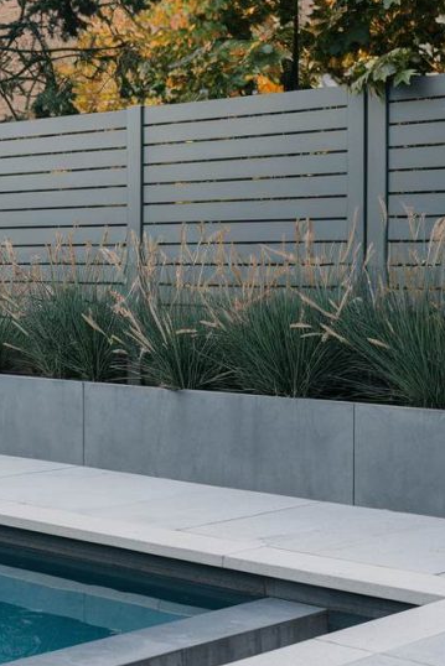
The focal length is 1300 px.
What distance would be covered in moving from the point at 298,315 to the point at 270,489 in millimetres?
845

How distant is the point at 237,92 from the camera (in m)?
11.2

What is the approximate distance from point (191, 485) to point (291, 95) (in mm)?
2333

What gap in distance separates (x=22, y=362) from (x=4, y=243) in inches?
51.8

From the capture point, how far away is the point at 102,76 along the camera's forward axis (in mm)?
16955

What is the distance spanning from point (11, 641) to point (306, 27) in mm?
7730

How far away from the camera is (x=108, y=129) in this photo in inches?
328

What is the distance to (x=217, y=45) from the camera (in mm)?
10946

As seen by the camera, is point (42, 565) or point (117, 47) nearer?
point (42, 565)

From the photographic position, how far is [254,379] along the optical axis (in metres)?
6.39

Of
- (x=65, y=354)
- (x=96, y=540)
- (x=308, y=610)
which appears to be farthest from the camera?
(x=65, y=354)

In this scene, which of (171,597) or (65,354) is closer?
(171,597)

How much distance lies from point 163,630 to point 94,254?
14.6ft

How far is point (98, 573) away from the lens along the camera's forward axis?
16.4 ft

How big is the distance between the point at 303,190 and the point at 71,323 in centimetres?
151

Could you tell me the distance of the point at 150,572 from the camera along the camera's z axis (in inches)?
192

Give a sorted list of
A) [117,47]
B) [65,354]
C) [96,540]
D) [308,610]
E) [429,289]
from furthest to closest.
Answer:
[117,47] → [65,354] → [429,289] → [96,540] → [308,610]

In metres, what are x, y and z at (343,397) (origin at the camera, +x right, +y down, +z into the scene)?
(0.58, 0.31, 6.31)

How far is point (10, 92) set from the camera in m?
15.9

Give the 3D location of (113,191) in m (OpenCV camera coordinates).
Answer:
(-0.70, -0.91, 8.29)

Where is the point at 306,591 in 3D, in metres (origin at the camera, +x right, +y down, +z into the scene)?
(0.28, 0.86, 4.38)

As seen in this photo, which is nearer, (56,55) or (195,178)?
(195,178)

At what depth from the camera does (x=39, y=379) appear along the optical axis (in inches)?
288
